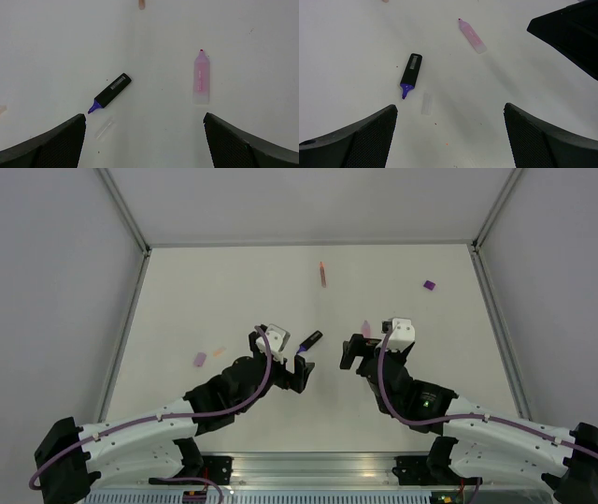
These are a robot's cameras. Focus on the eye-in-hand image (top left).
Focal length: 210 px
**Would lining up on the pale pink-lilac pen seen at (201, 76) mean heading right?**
yes

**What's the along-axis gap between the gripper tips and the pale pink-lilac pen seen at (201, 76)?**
around 169 millimeters

